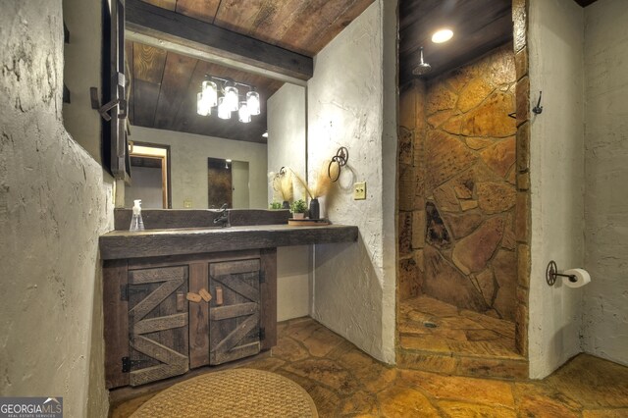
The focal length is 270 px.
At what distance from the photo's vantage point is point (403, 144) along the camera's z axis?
2.59 meters

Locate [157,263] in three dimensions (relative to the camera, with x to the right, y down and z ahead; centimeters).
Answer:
(-82, 29, 140)

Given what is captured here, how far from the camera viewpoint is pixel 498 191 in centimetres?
221

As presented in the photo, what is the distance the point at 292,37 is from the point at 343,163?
104cm

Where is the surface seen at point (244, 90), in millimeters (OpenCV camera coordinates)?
(-591, -1010, 2271)

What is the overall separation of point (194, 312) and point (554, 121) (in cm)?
237

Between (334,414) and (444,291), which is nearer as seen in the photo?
(334,414)

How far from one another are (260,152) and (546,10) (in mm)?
2091

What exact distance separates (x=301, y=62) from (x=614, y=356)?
117 inches

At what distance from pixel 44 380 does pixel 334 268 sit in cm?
175

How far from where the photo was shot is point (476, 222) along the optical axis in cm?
235

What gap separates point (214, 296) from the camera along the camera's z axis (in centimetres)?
152

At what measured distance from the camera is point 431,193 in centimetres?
264

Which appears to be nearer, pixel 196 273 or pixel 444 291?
pixel 196 273

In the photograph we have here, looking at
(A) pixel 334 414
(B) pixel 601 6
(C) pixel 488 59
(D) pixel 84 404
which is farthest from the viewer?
(C) pixel 488 59

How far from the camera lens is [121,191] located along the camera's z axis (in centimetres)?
174

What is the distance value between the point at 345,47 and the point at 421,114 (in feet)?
3.77

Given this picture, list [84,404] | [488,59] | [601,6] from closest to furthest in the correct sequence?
[84,404] → [601,6] → [488,59]

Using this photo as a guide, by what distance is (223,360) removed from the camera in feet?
5.08

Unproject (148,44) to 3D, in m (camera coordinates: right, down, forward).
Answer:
(-1.09, -1.08, 1.75)

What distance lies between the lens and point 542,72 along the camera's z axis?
1522 millimetres

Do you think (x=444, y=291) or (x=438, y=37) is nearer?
(x=438, y=37)

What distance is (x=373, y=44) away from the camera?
1.71 m
